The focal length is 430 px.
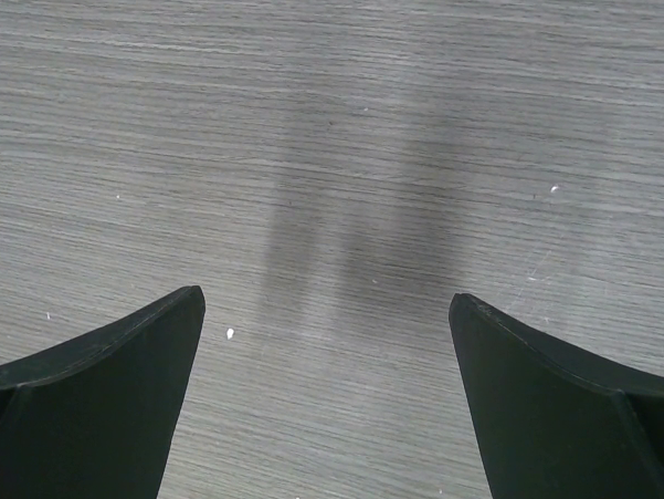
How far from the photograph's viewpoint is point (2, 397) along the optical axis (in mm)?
61

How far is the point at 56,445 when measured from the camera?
2.84 inches

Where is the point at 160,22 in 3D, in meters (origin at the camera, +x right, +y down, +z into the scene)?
(-0.088, -0.116, 0.220)

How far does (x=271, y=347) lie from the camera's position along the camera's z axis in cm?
22.5

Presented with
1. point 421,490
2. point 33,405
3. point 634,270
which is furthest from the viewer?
point 421,490

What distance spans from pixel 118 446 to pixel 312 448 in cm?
15.1

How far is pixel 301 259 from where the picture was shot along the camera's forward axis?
0.218m

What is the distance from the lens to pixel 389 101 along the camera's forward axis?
0.662 feet

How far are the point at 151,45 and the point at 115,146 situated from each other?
2.19 inches

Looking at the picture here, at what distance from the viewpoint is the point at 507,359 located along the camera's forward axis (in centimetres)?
10.3

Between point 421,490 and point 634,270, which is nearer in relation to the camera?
point 634,270

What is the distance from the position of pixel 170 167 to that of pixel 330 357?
0.423ft

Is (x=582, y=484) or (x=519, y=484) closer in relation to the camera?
(x=582, y=484)

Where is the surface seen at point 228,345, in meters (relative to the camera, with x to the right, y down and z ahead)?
(-0.055, 0.051, 0.230)

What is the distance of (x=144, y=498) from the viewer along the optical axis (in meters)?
0.106

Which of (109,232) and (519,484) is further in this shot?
(109,232)

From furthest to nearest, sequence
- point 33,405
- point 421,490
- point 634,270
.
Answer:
point 421,490 → point 634,270 → point 33,405

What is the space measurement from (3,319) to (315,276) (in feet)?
0.640

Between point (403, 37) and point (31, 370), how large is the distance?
0.191m

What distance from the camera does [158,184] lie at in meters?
0.228

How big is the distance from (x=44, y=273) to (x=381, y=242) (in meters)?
0.195

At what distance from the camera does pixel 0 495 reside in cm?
6.5

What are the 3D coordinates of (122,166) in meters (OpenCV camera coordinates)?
(-0.113, -0.045, 0.232)
